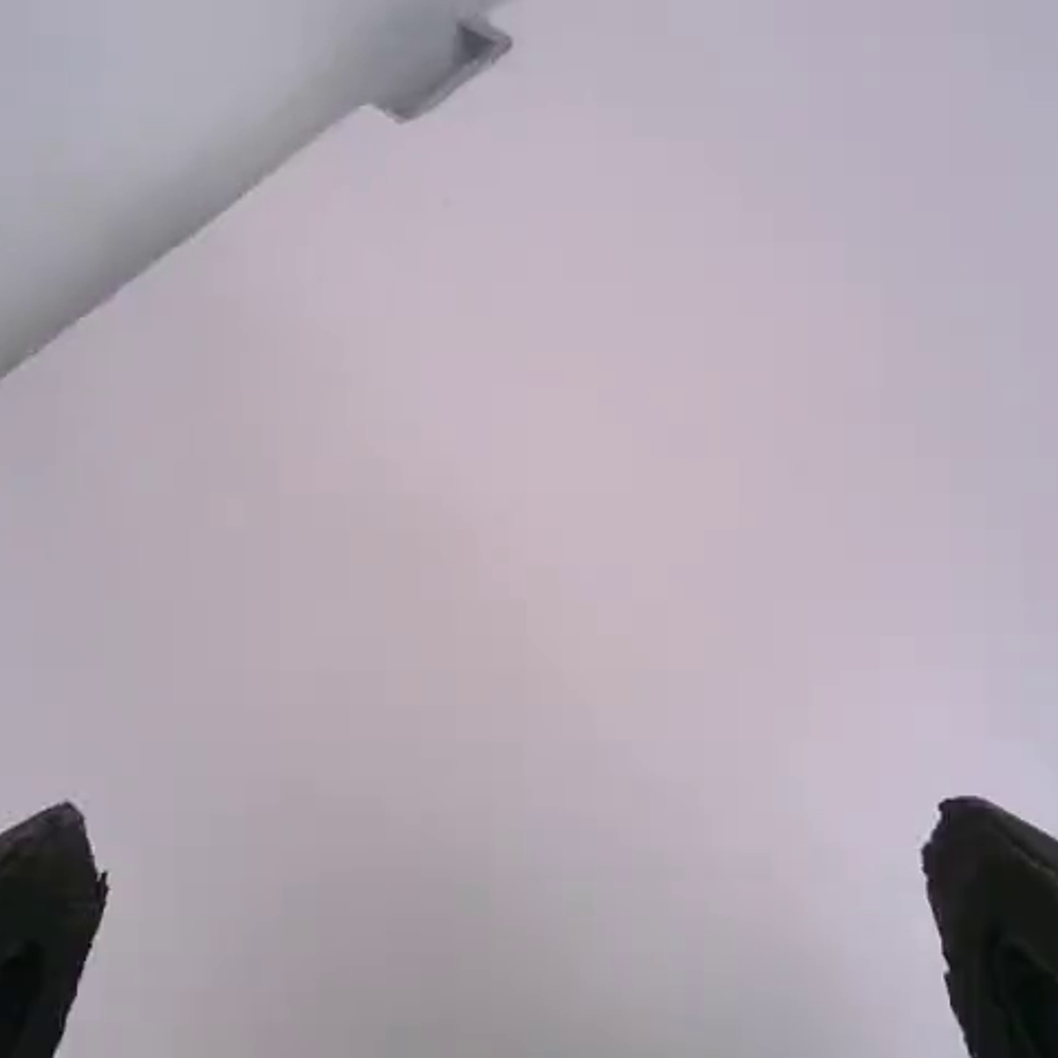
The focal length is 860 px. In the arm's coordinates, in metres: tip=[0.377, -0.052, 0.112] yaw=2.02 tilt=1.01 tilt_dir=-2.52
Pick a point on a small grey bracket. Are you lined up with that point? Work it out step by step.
Small grey bracket: pixel (479, 45)
Spot straight below the gripper: (667, 955)
Offset right in the image ≈ -0.048 m
Offset up in the image ≈ 0.382 m
Image right, in the arm's axes = (cos(yaw), sin(yaw)) = (cos(2.02), sin(2.02)) = (-0.434, 0.901)
Image up, in the arm's axes = (-sin(yaw), cos(yaw)) = (-0.901, -0.434)
Move = offset right × image right + offset up × image up = -0.048 × (-0.434, 0.901) + 0.382 × (-0.901, -0.434) = (-0.323, -0.209) m
Goal = tip + move = (0.377, -0.052) + (-0.323, -0.209) = (0.054, -0.261) m
Length of the move = √((-0.323)² + (-0.209)²) = 0.385 m
Lined up (within 0.02 m)? 0.385 ≥ 0.02, so no
